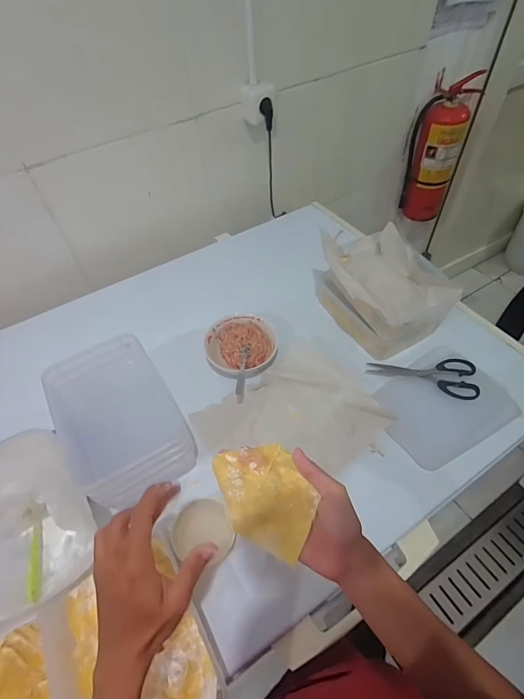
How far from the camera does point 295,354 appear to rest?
713 mm

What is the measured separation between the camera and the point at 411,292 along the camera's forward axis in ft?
2.29

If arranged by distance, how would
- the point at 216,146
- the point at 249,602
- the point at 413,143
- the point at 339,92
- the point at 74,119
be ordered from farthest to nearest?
the point at 413,143
the point at 339,92
the point at 216,146
the point at 74,119
the point at 249,602

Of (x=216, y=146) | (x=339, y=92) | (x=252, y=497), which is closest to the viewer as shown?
(x=252, y=497)

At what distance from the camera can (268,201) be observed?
108.3 centimetres

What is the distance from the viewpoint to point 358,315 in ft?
2.42

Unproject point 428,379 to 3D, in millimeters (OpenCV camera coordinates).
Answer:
(315, 58, 692)

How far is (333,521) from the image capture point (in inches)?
13.78

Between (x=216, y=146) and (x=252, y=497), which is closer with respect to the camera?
(x=252, y=497)

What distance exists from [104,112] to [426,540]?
1.09 metres

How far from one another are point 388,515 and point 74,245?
0.91 m

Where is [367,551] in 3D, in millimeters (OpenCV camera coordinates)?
(102, 195, 353)

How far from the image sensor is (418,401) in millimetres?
647

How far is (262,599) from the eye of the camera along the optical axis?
514 mm

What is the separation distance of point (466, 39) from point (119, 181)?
1198mm

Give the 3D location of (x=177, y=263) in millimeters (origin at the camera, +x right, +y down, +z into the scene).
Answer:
(-236, -239, 1020)

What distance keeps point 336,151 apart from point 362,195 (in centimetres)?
17.6

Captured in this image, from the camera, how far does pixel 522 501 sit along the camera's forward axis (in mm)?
1335

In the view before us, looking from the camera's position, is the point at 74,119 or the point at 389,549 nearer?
the point at 389,549

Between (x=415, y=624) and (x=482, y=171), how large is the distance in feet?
5.76

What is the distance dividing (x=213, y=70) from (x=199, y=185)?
0.817ft

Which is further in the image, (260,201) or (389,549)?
(260,201)

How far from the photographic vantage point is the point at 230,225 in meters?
1.07
